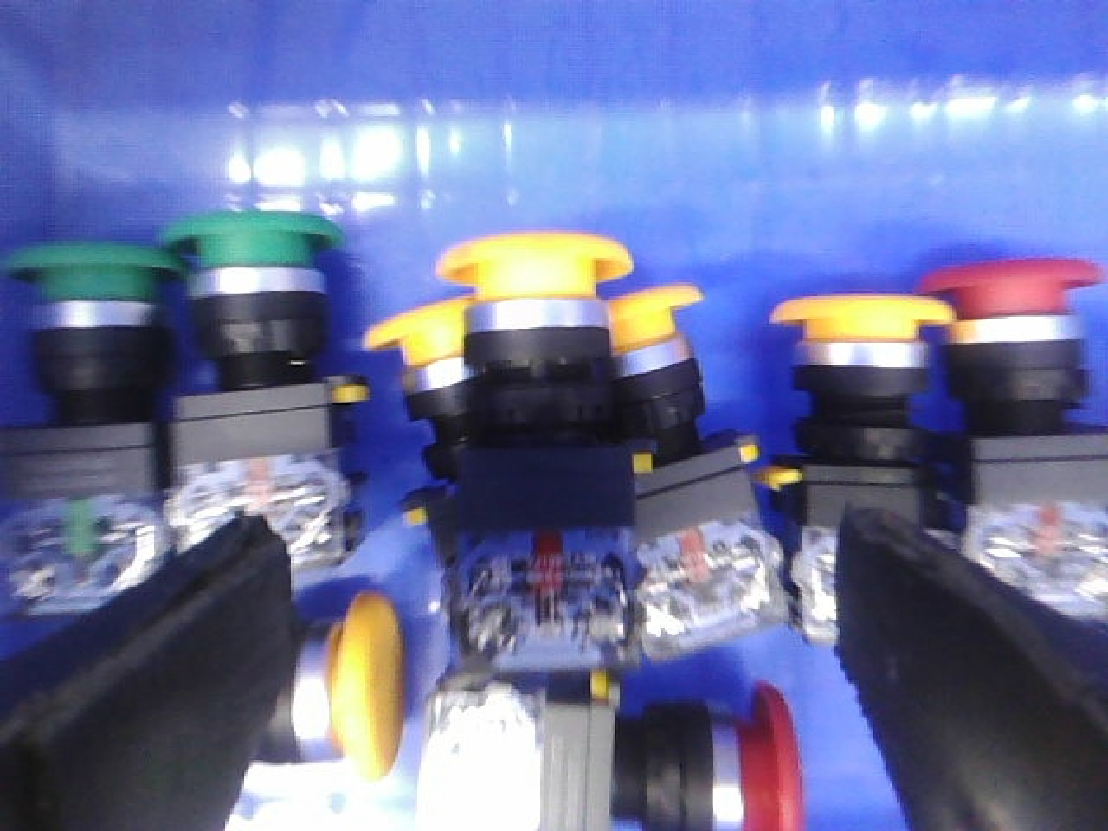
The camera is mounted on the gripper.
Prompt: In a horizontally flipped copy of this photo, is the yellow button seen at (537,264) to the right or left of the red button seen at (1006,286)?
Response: right

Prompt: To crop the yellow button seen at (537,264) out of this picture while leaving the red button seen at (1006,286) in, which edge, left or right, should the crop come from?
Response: left

